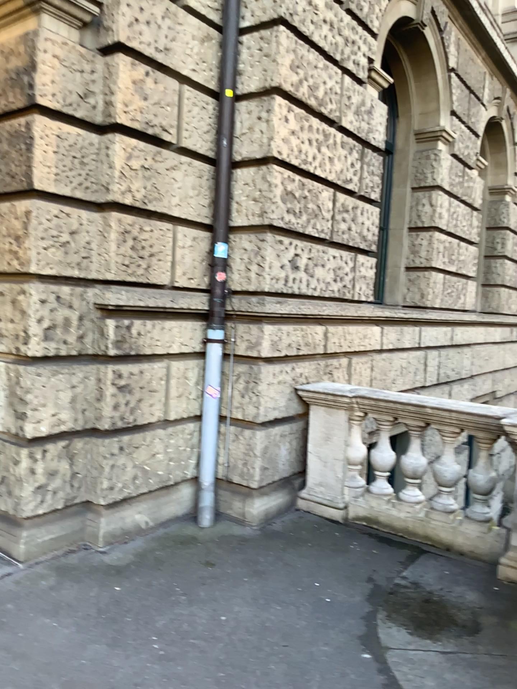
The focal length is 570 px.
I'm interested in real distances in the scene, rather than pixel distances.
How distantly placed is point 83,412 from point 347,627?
2086mm

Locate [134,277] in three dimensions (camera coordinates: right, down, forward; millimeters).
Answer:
(-859, -418, 3977)

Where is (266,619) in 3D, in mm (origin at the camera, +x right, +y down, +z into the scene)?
(49, 1520, 3062)

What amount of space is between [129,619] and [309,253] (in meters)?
3.07

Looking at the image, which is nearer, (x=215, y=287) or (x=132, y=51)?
(x=132, y=51)

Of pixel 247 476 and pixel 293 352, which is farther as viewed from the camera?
pixel 293 352

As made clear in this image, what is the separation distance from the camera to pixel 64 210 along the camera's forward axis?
3.62m

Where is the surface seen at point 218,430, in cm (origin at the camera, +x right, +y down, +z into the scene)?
(-32, 76, 459)

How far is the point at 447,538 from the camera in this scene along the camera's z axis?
4.12 meters

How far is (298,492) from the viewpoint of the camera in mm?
4875

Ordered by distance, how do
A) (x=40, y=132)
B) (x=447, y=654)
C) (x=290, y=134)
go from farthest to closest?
(x=290, y=134)
(x=40, y=132)
(x=447, y=654)

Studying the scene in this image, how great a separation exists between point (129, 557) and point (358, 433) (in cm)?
198

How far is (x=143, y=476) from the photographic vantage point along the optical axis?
4.15 metres

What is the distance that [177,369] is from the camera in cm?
438

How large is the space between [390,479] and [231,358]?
1.58 m

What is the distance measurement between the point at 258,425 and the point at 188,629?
1.77 metres

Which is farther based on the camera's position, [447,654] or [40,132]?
[40,132]

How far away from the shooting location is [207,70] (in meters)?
4.27

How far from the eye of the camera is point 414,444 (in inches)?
172

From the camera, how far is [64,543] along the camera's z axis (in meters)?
3.79

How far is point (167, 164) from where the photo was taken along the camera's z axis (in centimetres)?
409

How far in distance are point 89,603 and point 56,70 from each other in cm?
313

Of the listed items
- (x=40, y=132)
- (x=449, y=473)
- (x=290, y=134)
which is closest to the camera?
(x=40, y=132)
